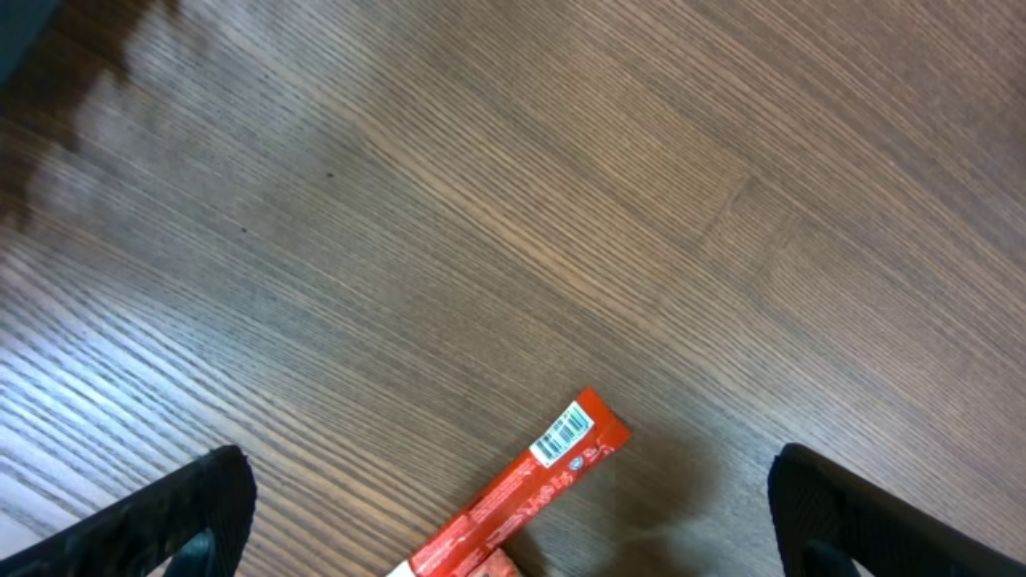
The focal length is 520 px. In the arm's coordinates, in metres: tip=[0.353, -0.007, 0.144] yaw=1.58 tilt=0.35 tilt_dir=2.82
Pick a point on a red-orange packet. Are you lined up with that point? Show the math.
Red-orange packet: pixel (585, 433)
Going straight down, the gripper lands at: (477, 319)
Gap right in the image ≈ 0.053 m
Gap up in the image ≈ -0.057 m
Image right, in the arm's axes = (cos(yaw), sin(yaw)) = (cos(1.58), sin(1.58)) = (-0.009, 1.000)
Image up, in the arm's axes = (-sin(yaw), cos(yaw)) = (-1.000, -0.009)
Move = gap right × image right + gap up × image up = 0.053 × (-0.009, 1.000) + (-0.057) × (-1.000, -0.009) = (0.057, 0.054) m
Target = tip + move = (0.353, -0.007) + (0.057, 0.054) = (0.410, 0.047) m
Length of the move = √(0.057² + 0.054²) = 0.079 m
Lined up (within 0.02 m)? 0.079 ≥ 0.02, so no
